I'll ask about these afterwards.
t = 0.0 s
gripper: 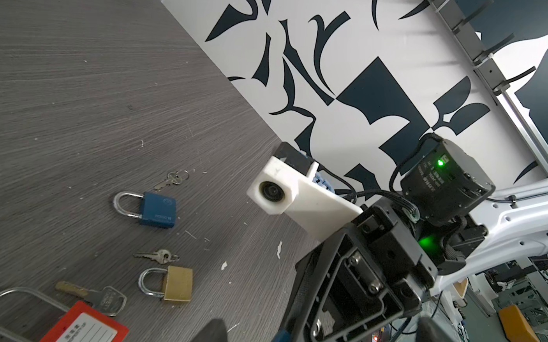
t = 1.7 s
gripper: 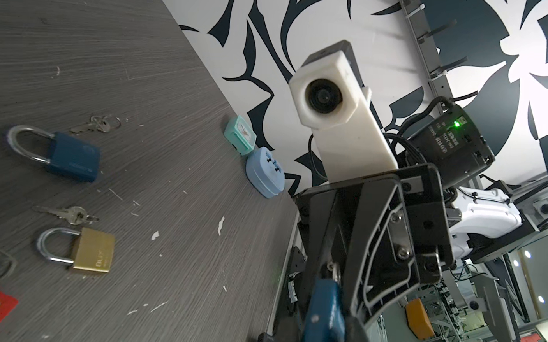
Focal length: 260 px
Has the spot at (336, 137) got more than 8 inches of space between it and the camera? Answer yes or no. No.
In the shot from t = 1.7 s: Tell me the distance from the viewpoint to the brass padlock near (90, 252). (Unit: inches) Approx. 10.0 inches.
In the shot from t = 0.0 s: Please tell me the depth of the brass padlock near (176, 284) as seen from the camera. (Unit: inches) Approx. 11.7 inches.
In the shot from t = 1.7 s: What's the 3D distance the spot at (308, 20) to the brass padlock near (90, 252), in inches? Approx. 22.5 inches.
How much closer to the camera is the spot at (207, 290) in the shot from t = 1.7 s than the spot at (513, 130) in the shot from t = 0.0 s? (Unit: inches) 7.4 inches.
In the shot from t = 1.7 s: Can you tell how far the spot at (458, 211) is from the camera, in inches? Approx. 11.0 inches.
